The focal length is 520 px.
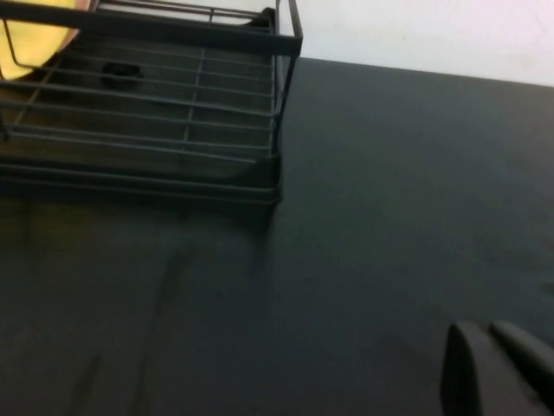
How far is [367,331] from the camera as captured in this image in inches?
13.49

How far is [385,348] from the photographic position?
0.335 metres

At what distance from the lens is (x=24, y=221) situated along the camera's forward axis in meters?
0.371

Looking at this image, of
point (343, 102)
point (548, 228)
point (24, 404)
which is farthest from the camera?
point (343, 102)

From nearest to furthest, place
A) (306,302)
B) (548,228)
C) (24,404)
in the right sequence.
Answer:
(24,404) → (306,302) → (548,228)

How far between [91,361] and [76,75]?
0.316 meters

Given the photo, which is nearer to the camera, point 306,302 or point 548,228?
point 306,302

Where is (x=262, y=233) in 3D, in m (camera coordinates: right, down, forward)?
(-0.009, 0.011, 0.394)

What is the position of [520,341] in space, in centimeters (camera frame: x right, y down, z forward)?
(4.8, 2.4, 10.4)

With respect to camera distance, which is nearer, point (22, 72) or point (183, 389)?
point (183, 389)

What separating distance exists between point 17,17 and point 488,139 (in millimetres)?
426

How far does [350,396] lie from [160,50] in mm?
424

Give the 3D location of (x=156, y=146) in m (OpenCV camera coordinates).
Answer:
(-0.097, -0.059, 0.427)

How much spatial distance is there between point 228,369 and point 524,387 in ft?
0.790

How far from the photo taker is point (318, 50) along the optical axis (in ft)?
2.240

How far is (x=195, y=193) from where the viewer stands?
1.359 feet

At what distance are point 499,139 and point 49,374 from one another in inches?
17.83

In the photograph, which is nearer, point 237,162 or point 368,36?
point 237,162

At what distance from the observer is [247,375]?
30.9cm

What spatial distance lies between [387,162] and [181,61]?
0.804 feet

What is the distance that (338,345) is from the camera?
332 millimetres

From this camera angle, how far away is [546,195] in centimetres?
47.0

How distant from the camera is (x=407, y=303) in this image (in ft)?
1.191
